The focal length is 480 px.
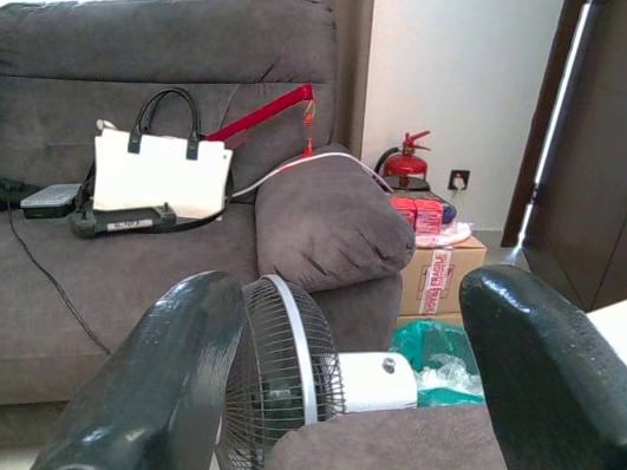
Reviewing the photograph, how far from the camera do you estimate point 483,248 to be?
109.0cm

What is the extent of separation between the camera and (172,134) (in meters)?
1.16

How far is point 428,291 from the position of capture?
110.8 cm

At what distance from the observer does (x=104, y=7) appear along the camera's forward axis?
3.931ft

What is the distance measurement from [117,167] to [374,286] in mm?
630

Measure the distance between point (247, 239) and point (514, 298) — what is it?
3.093 ft

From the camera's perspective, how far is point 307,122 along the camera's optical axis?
1179mm

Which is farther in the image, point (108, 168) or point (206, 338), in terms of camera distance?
point (108, 168)

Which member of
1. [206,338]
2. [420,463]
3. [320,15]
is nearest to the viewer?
[206,338]

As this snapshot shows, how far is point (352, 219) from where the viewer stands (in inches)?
32.50

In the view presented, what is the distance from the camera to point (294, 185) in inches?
40.14

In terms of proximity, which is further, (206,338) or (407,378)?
(407,378)

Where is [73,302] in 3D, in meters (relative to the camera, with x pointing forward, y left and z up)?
(0.816, 0.417, -0.118)

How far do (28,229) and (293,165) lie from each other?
59.0 cm

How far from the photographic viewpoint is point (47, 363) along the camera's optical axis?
0.80 metres

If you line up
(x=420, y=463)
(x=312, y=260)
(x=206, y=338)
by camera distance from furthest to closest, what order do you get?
1. (x=312, y=260)
2. (x=420, y=463)
3. (x=206, y=338)

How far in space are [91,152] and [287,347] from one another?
2.792 feet

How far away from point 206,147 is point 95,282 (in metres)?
0.40

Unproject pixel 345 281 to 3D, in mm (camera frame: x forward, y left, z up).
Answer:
(803, -53, -80)

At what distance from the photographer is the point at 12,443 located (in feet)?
2.99

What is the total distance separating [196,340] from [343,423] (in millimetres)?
384

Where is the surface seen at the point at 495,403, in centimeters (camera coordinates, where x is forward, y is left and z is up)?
(8.6, -3.3, -3.1)

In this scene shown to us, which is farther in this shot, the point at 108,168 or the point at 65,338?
the point at 108,168
